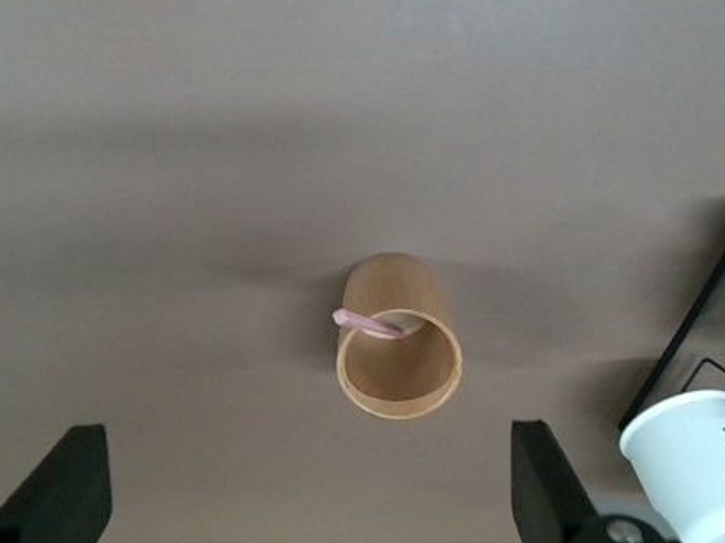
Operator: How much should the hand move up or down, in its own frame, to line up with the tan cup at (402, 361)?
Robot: down 11.8 cm
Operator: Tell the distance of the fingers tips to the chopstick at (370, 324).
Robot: 27.8 cm
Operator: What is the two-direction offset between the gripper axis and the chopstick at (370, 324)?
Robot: right 2.1 cm; down 6.4 cm
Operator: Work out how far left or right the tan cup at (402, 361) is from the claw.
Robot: right 4.8 cm
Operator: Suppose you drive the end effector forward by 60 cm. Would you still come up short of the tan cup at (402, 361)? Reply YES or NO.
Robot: NO
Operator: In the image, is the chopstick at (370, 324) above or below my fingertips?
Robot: above
